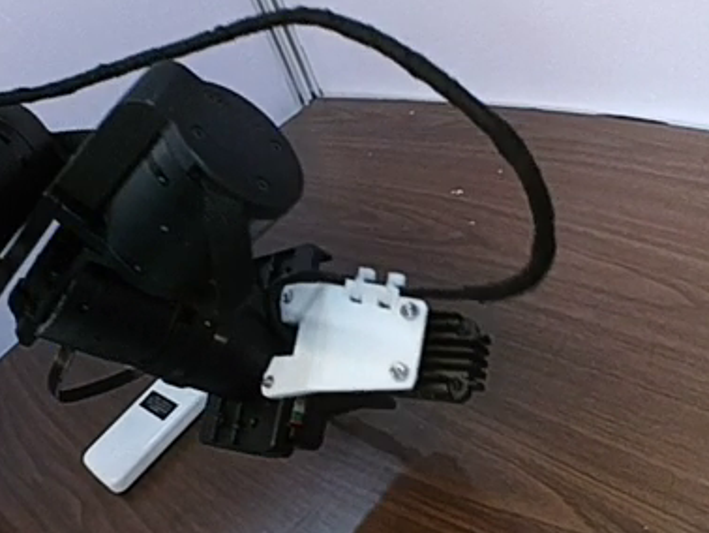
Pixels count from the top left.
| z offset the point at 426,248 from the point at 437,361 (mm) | 301 |
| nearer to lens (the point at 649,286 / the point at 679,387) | point at 679,387 |
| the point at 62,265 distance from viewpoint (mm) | 230 |
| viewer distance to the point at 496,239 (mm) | 528 |
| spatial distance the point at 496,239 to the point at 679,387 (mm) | 214 |
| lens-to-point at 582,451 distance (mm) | 346 |
